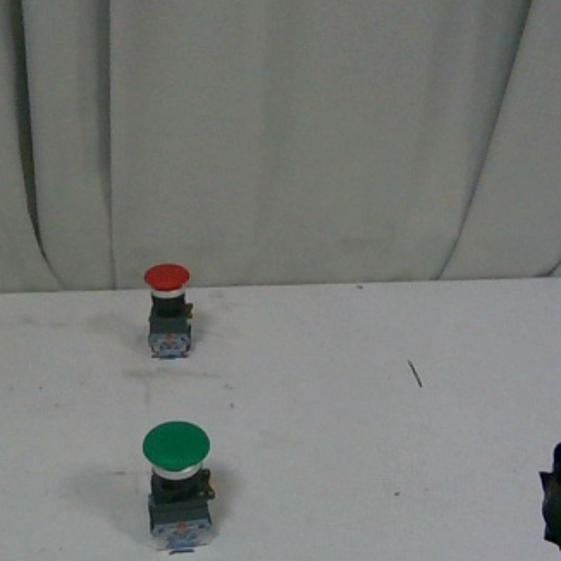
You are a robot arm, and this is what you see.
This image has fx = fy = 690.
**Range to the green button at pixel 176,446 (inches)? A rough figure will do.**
15 in

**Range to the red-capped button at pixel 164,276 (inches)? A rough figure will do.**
23 in

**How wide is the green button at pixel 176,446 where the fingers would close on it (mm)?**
38 mm

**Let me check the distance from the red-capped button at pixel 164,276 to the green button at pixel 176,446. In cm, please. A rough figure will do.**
21 cm

